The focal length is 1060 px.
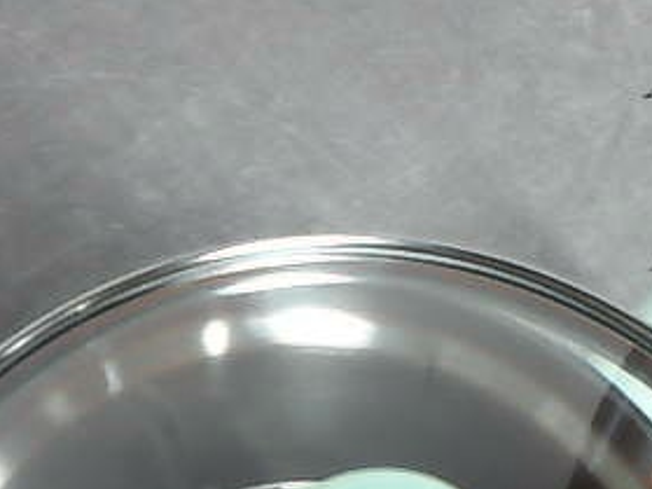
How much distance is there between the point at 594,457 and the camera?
177 mm

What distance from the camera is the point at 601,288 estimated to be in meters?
0.393

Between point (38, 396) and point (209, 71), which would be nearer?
point (38, 396)

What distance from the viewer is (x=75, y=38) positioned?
43.0 centimetres

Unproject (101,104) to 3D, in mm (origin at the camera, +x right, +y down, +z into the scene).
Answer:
(-85, -53, 414)

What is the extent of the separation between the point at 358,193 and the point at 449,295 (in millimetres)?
221

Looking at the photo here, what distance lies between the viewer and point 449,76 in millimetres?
444

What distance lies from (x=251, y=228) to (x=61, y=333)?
0.719ft

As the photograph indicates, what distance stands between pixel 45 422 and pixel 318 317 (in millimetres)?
48

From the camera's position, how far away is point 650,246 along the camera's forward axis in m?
0.407

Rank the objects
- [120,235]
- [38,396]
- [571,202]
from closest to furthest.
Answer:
[38,396] → [120,235] → [571,202]

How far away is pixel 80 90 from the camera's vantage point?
0.416 meters

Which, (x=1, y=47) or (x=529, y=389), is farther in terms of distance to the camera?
(x=1, y=47)

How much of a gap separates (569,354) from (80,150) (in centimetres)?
26.1

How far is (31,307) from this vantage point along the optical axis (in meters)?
0.362

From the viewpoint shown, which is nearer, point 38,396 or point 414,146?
point 38,396

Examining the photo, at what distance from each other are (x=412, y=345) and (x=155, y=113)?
252 millimetres

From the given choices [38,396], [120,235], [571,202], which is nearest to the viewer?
[38,396]

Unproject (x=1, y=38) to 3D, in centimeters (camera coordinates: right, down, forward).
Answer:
(-12.5, -7.9, 42.6)

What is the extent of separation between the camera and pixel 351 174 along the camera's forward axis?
41.0 cm

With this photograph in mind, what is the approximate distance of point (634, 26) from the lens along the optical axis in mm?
473

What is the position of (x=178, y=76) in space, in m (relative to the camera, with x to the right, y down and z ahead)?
(-0.057, -0.065, 0.426)

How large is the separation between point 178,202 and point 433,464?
0.228 metres
